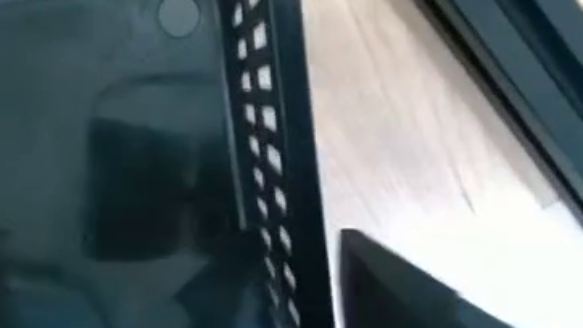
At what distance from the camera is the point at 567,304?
0.519 feet

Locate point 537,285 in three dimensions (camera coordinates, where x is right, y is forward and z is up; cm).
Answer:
(7.1, 15.6, -3.5)

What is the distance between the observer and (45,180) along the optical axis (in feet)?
0.50

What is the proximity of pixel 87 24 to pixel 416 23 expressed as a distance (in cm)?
9.2

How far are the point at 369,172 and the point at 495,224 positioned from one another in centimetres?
3.9

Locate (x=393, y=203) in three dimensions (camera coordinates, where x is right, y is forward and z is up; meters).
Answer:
(0.028, 0.150, -0.011)

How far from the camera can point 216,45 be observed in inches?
5.90

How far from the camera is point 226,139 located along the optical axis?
15.1cm

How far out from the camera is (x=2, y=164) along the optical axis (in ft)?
0.50

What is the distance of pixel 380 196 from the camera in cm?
14.9

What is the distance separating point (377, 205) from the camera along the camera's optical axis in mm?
150

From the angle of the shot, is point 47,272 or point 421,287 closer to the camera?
point 421,287

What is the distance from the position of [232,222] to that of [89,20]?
0.235ft

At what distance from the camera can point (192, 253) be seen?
0.498 feet

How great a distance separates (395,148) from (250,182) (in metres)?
0.04

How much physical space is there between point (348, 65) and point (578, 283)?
3.68 inches

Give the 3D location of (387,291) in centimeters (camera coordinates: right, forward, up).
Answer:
(1.4, 7.9, -1.9)

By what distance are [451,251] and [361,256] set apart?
0.07m

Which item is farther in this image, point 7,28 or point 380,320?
point 7,28

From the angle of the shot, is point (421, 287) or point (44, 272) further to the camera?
point (44, 272)

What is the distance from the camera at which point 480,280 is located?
155 mm
